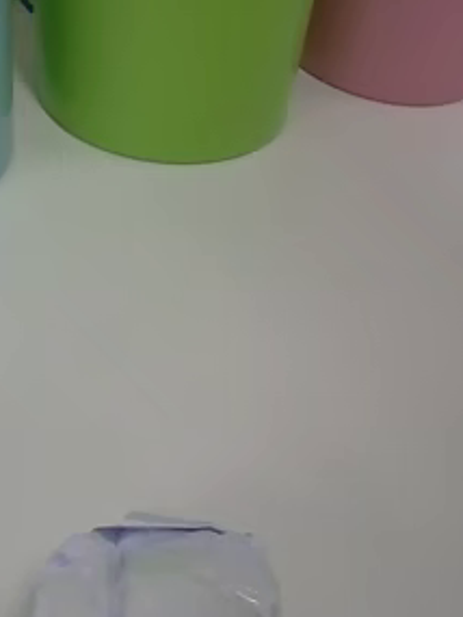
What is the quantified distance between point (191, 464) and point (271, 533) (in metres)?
0.041

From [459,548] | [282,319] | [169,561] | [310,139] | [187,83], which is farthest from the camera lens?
[310,139]

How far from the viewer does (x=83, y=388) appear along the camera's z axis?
34.2 cm

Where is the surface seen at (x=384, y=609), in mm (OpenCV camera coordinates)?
(51, 100, 281)

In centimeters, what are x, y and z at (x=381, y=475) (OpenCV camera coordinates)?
(5.8, 6.4, 32.4)

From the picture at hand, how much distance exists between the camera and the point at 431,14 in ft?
1.654

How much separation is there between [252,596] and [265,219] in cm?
24.4

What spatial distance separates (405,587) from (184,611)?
0.100 m

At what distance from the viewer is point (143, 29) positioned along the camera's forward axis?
1.356ft

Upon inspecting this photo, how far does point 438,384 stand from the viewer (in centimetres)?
36.4

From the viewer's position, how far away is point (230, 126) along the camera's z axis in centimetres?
46.2

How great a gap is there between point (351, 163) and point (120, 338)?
0.649ft

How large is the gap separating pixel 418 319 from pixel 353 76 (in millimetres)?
213

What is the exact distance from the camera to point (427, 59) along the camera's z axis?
52.7 centimetres

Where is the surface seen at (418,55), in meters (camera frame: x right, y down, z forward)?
(0.117, -0.159, 0.524)

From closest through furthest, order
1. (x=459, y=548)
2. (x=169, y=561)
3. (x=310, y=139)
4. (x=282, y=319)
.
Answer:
(x=169, y=561)
(x=459, y=548)
(x=282, y=319)
(x=310, y=139)

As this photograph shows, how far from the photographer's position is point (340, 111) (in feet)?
1.747

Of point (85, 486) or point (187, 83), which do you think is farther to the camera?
point (187, 83)

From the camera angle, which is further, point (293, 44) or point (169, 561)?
point (293, 44)

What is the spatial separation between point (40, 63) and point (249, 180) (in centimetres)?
13.4

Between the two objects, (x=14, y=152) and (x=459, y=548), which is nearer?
(x=459, y=548)

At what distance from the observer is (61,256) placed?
40.2 cm

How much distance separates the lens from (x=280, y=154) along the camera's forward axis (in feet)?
1.602
